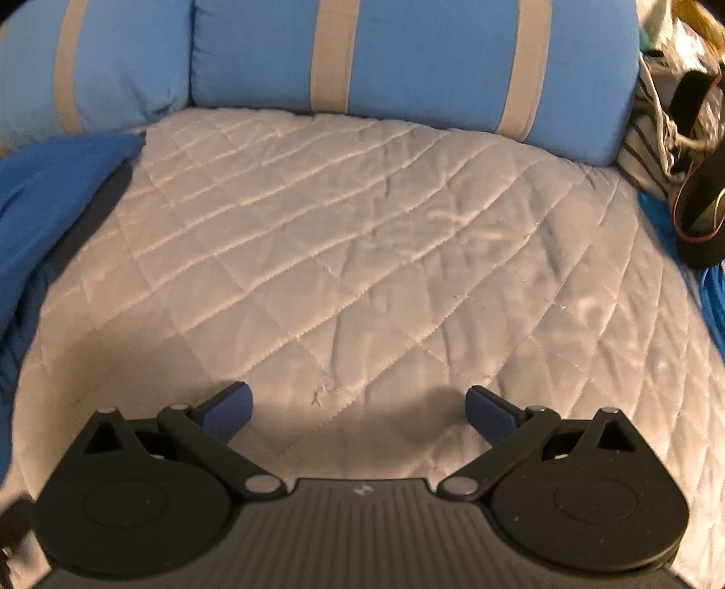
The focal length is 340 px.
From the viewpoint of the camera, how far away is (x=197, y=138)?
0.295m

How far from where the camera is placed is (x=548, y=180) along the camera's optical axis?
27.5 centimetres

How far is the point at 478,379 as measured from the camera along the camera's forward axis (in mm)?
164

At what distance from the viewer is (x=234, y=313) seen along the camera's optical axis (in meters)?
0.182

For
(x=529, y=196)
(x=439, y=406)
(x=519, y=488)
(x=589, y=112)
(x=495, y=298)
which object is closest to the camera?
(x=519, y=488)

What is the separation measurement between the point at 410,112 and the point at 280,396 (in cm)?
32.6

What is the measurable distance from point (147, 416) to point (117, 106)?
392 mm

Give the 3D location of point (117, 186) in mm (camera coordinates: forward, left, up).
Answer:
(227, 216, 108)

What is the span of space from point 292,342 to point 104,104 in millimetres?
412

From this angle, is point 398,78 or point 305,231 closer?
point 305,231

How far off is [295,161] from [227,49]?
178 millimetres

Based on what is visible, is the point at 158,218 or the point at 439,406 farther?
the point at 158,218

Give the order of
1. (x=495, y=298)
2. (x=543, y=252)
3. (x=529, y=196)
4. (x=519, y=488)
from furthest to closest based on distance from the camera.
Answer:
(x=529, y=196)
(x=543, y=252)
(x=495, y=298)
(x=519, y=488)

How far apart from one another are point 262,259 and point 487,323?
143mm

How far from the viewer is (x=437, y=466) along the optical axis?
137 millimetres

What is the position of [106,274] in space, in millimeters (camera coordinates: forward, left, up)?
(188, 180, 24)

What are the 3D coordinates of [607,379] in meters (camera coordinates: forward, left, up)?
(0.160, -0.147, -0.043)

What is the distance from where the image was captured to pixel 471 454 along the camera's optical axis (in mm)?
141

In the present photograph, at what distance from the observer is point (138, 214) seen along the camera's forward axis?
0.228m

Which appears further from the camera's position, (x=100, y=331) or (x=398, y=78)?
(x=398, y=78)

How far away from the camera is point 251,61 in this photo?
284 mm

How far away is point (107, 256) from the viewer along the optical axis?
7.80 inches

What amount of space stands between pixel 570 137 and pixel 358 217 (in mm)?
315
